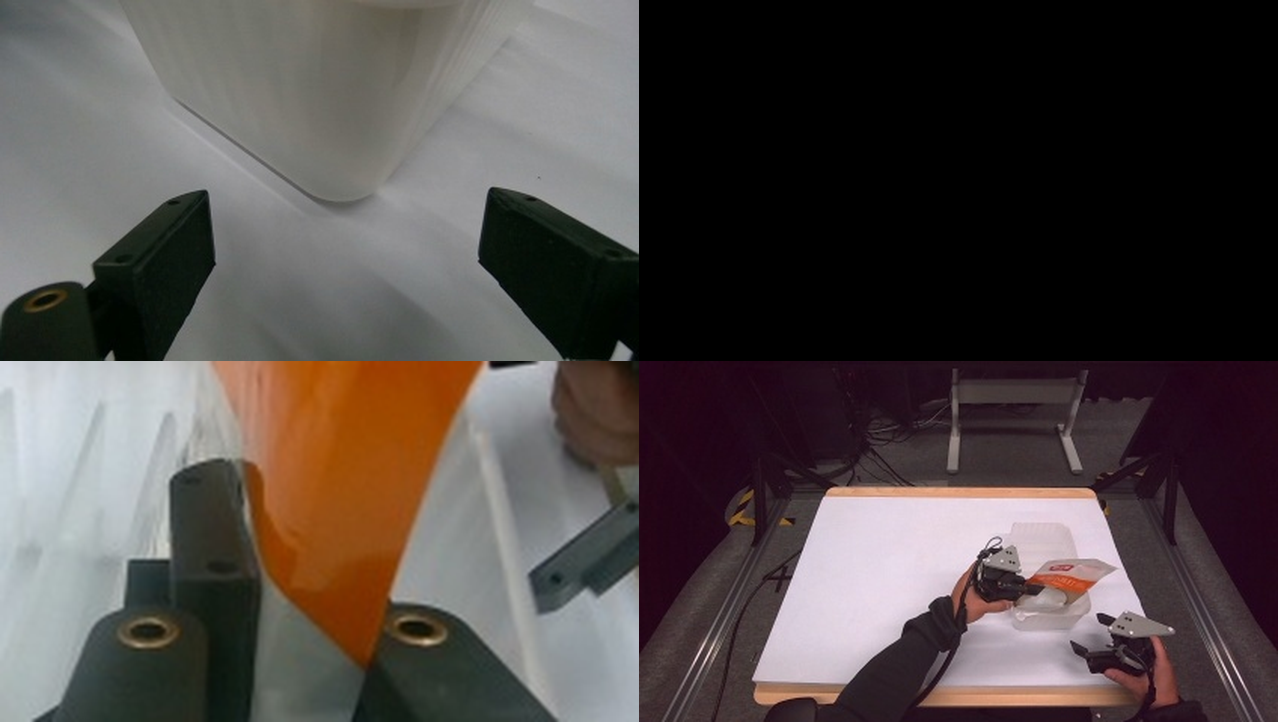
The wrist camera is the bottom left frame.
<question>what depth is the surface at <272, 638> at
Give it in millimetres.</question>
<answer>77 millimetres</answer>
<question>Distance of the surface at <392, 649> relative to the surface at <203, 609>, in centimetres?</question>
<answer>2 centimetres</answer>
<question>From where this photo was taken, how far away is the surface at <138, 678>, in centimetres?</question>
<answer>7 centimetres</answer>
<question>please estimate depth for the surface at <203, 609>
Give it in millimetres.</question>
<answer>78 millimetres</answer>
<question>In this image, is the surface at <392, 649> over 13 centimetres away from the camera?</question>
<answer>Nope</answer>
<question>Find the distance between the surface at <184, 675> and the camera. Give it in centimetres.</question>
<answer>7 centimetres</answer>
